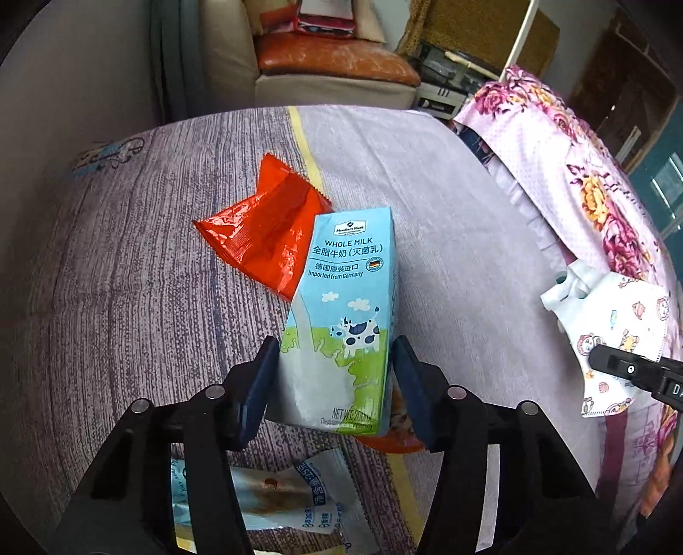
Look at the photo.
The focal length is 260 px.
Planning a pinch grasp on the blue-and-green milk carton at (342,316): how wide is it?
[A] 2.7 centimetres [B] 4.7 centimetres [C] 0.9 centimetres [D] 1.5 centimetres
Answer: B
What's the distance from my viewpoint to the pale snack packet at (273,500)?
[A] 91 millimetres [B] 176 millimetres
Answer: A
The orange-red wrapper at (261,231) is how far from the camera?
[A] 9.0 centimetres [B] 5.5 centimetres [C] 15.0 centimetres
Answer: C
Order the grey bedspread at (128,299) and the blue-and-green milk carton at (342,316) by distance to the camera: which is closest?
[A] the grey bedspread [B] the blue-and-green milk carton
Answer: B
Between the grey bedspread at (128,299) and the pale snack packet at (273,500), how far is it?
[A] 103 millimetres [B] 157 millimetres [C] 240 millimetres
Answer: B
